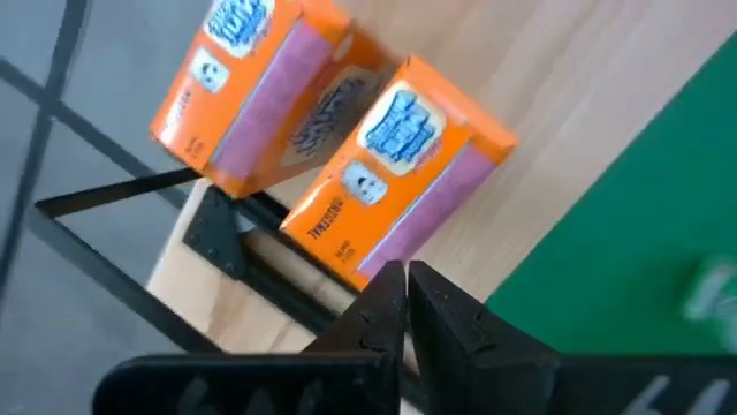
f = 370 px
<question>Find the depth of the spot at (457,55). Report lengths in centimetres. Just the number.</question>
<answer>21.3</answer>
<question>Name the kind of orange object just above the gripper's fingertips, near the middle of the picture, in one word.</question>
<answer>Box</answer>
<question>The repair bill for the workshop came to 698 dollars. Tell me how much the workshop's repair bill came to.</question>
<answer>The repair bill came to 698 dollars.</answer>
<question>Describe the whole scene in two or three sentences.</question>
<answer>Two orange cartons with blue and white logos and a pinkish-purple band sit on a light wooden surface beside a black metal frame. A green surface lies to the right with a blurry green and white item on it, and a grey floor with dark lines is visible on the left. The dark fingers of a gripper reach in from the bottom.</answer>
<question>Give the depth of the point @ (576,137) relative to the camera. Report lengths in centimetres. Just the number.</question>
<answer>21.1</answer>
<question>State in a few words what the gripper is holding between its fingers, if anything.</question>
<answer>Nothing; its fingers are closed</answer>
